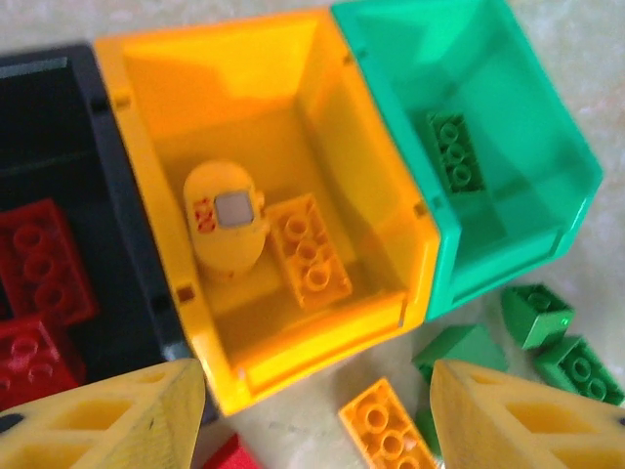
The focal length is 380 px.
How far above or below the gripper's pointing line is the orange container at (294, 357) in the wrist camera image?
You need 7.4 cm down.
